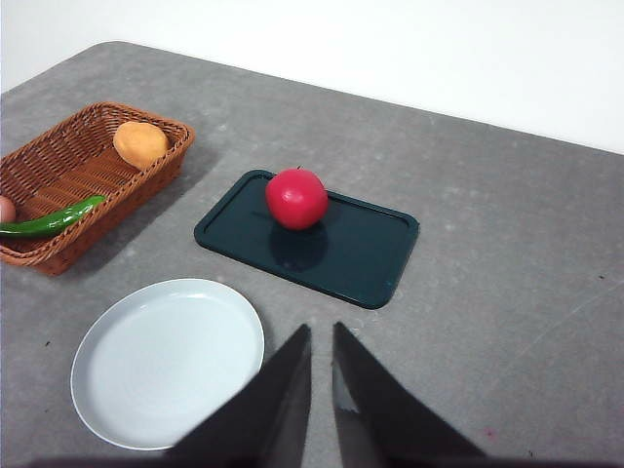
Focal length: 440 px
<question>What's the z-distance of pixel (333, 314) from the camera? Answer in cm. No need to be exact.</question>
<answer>49 cm.</answer>
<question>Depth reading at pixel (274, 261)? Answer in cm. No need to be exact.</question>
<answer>54 cm.</answer>
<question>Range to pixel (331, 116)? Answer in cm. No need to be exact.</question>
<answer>78 cm.</answer>
